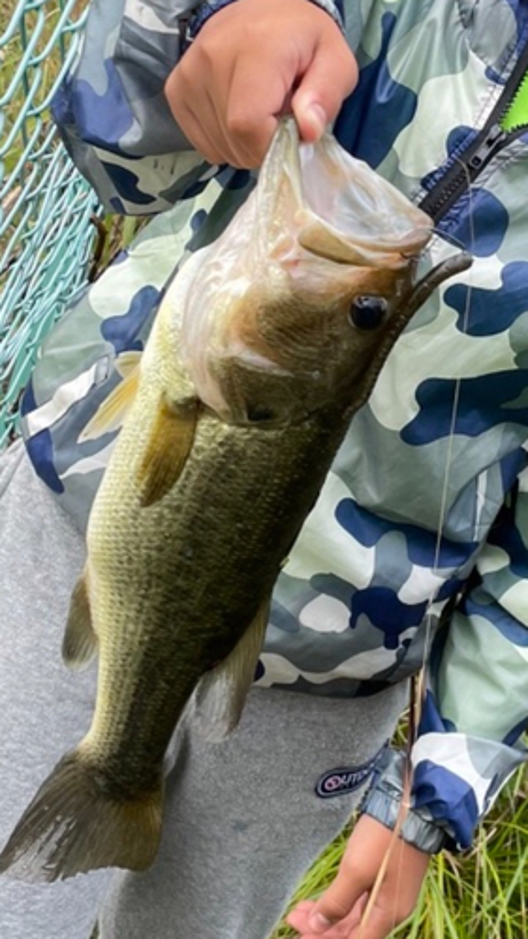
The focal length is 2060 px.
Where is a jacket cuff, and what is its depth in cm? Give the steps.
Location: (391, 804)
Opposite edges: (376, 767), (431, 853)
Apparent size = √((431 - 376)² + (853 - 767)²) = 102 px
Actual size ≈ 7.5 cm
Depth = focal length · actual size / apparent size = 2060 · 7.5 / 102 = 151.5 cm
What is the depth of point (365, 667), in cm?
145.9
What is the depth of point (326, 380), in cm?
111.8
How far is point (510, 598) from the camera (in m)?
1.44
